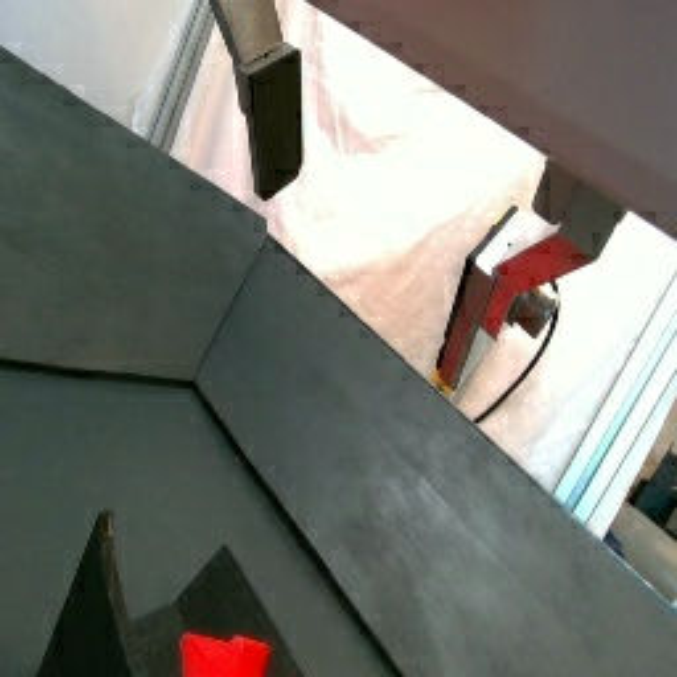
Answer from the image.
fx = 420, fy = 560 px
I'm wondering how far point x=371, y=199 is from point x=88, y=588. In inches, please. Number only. 22.2
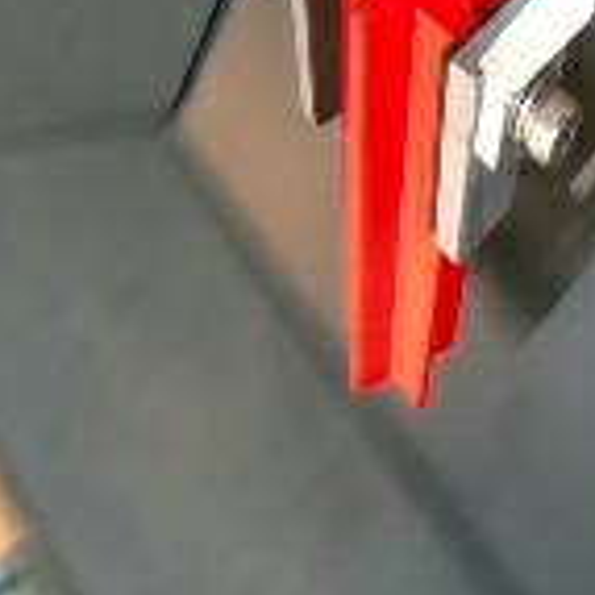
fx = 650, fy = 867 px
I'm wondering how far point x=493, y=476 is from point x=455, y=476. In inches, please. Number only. 1.0
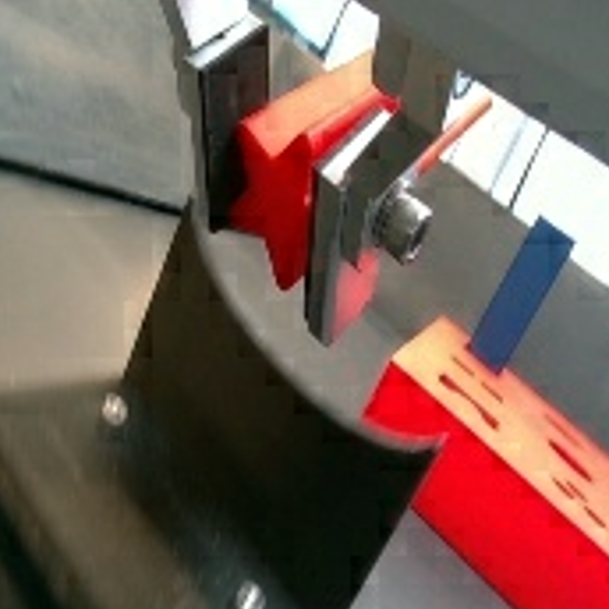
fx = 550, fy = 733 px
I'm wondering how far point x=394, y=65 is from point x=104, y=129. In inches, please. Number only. 13.7
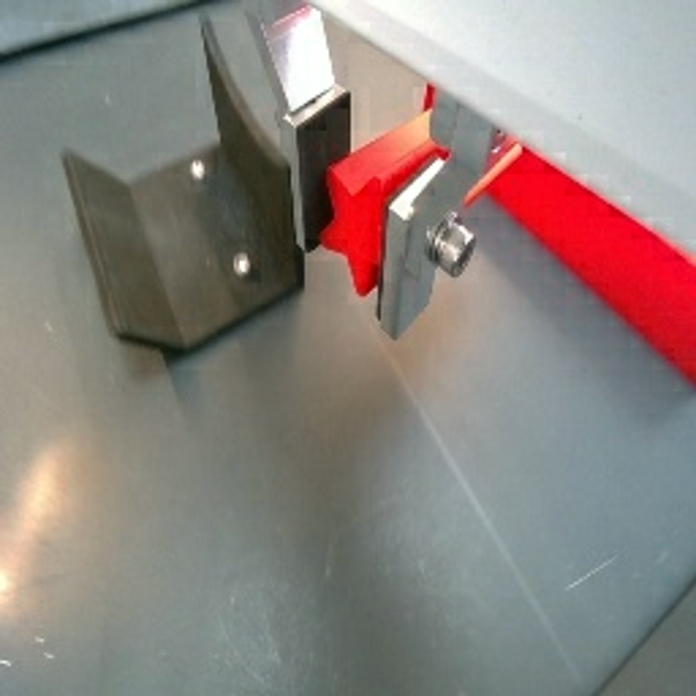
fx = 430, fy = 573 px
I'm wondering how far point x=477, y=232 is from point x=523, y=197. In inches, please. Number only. 1.4
